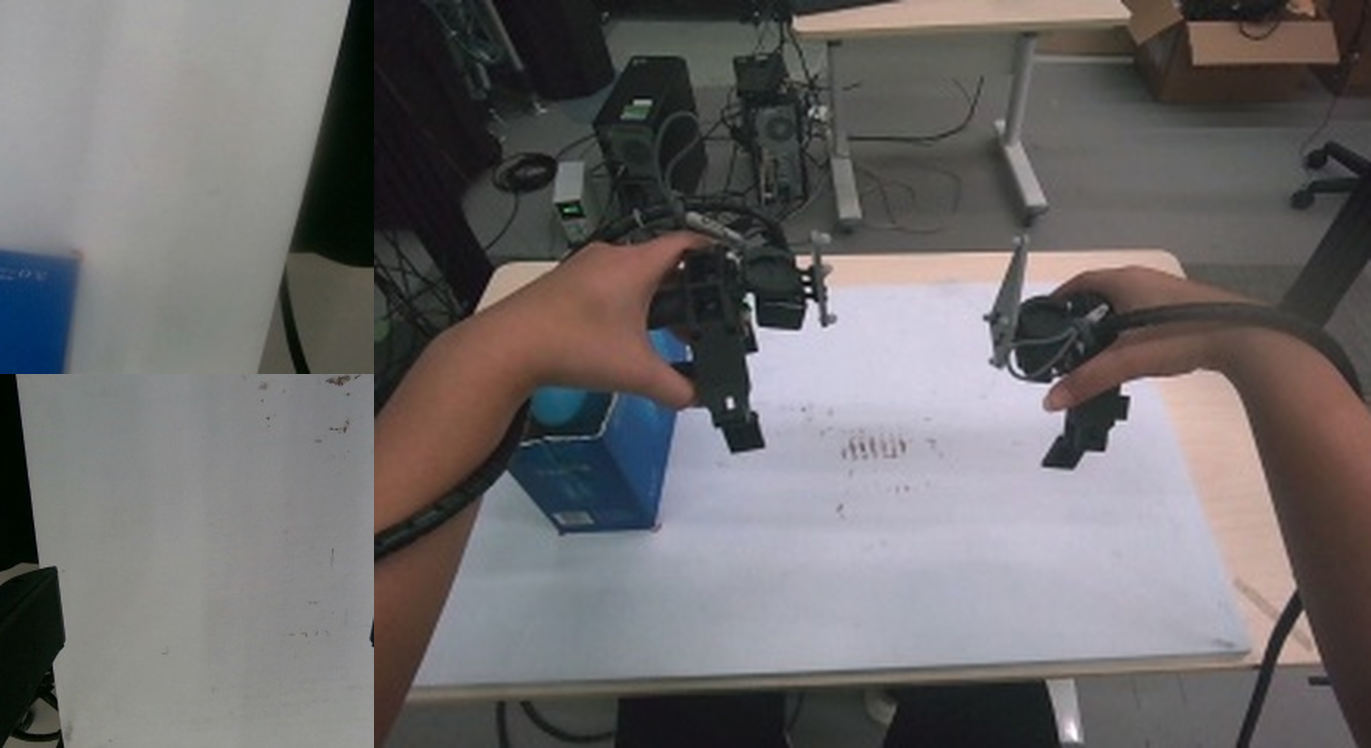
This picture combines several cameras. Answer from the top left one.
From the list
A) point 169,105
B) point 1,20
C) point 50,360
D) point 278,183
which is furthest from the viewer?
point 278,183

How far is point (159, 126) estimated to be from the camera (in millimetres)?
330

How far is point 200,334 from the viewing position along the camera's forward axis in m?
0.388

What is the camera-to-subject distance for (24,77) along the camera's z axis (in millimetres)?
307

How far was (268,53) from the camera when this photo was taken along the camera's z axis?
324mm

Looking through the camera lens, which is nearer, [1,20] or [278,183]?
[1,20]

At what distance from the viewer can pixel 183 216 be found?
354 mm

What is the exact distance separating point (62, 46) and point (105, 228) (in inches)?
4.88

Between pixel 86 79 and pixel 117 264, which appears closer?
pixel 86 79

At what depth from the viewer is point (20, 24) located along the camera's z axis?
297 mm

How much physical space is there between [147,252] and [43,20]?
0.552 ft

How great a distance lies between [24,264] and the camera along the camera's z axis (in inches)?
13.02

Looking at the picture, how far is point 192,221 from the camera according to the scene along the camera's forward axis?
35.6 centimetres

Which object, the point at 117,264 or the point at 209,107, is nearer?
the point at 209,107

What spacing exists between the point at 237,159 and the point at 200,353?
15.3cm

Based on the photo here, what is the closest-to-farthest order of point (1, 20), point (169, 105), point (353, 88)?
1. point (1, 20)
2. point (169, 105)
3. point (353, 88)

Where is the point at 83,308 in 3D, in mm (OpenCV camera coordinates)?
(-74, 87, 367)

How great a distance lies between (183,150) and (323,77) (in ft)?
0.329

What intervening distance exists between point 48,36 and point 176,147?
0.107 metres

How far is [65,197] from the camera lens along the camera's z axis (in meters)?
0.337

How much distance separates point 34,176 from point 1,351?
120mm

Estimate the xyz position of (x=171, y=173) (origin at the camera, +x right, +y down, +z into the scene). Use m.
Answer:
(-0.011, -0.009, 0.342)

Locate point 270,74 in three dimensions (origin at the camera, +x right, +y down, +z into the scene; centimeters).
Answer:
(5.2, -7.1, 32.9)
